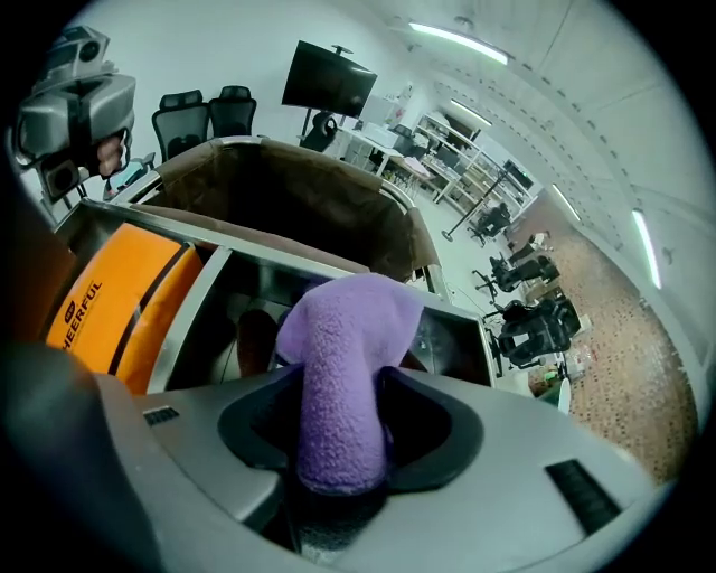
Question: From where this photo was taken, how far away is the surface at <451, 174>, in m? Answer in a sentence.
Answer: The camera sees the surface at <451, 174> at a depth of 3.513 m.

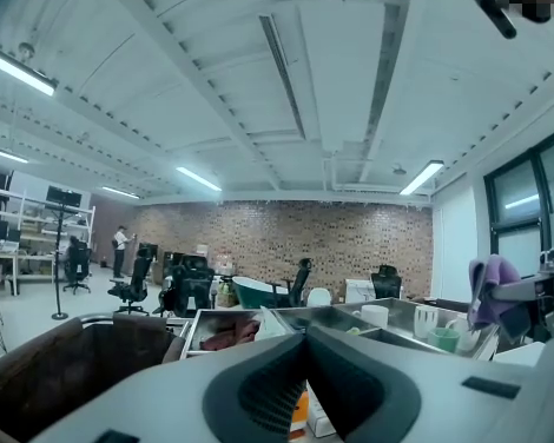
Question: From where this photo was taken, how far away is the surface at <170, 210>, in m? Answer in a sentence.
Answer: The camera sees the surface at <170, 210> at a depth of 4.897 m.

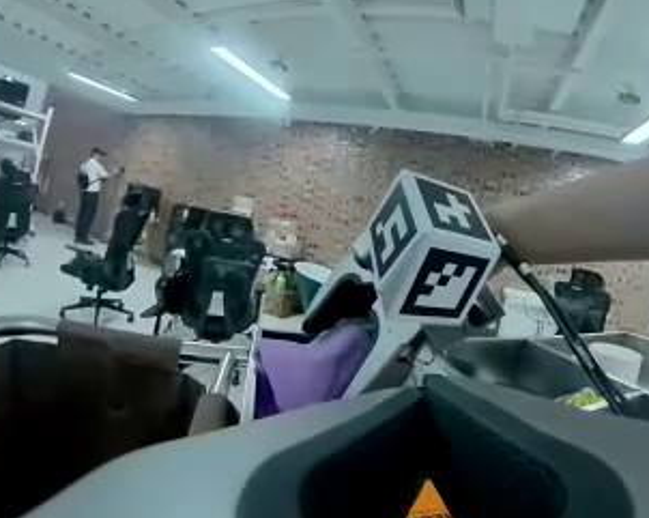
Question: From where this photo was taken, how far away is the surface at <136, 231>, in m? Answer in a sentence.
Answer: The camera sees the surface at <136, 231> at a depth of 2.817 m.

